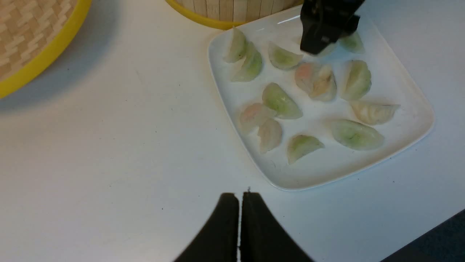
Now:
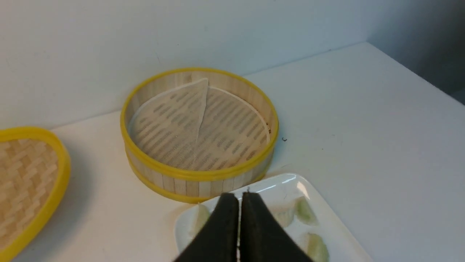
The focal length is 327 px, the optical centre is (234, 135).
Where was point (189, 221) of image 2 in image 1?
[223, 46]
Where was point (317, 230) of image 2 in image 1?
[363, 57]
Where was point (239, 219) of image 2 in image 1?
on the gripper
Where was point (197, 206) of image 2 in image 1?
[232, 30]
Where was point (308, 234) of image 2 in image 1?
[351, 61]
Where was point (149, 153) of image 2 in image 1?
out of view
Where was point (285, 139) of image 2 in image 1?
out of view
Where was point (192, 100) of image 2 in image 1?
out of view
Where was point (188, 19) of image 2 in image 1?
out of view
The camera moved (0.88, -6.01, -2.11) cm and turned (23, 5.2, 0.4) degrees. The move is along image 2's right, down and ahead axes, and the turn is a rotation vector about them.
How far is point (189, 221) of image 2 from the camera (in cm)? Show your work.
In image 1: (223, 46)
Lens distortion: small
Without the rotation = (223, 46) rotated by (-23, -5.2, -0.4) degrees = (193, 180)
Parallax in y = 180 − 221 = -41 px
Pixels from centre = 180 − 135 = 45 px
Depth = (focal length × move down − pixels from centre × move ahead) ÷ parallax = (327 × (-6.01) − 45 × (-2.11)) ÷ (-41) = (-1965.27 − (-94.95)) ÷ (-41) = -1870.32 ÷ (-41) = 45.6 cm
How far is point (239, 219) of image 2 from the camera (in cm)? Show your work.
In image 1: it moves with the camera, so can't triangulate
Depth ≈ 9.9 cm
